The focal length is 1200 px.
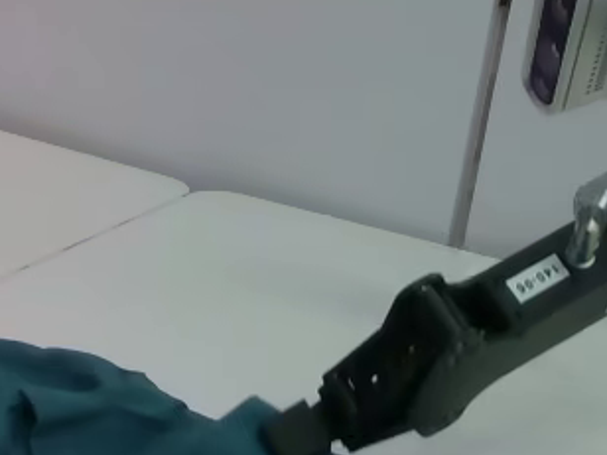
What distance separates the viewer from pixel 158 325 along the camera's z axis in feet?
2.046

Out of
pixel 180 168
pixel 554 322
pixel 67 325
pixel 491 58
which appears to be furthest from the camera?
pixel 180 168

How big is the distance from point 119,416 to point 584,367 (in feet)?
0.915

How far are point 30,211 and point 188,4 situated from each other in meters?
0.186

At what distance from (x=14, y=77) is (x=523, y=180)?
1.275 ft

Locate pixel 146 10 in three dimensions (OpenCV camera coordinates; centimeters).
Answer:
(-10.8, -14.9, 85.7)

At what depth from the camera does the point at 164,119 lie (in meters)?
0.879

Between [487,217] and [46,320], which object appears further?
[487,217]

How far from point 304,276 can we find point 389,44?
0.562ft

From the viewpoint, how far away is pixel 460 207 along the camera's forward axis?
2.654 ft

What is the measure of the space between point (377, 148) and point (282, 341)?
23.1 cm

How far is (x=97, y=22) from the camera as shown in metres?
0.877

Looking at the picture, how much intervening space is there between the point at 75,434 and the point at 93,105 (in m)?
0.461

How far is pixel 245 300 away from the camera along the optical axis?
67.3cm

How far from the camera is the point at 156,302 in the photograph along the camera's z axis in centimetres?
65.2

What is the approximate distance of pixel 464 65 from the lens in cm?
77.3

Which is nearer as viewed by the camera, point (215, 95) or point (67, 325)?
point (67, 325)

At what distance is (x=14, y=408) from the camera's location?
1.517 feet

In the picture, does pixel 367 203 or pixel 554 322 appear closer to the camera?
pixel 554 322

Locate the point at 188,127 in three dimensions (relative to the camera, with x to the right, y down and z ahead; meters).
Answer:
(-0.082, -0.071, 0.873)

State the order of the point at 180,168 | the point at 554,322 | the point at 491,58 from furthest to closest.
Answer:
the point at 180,168 → the point at 491,58 → the point at 554,322

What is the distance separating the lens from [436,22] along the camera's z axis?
0.771m

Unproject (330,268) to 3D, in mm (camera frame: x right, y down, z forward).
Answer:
(16, 25, 741)
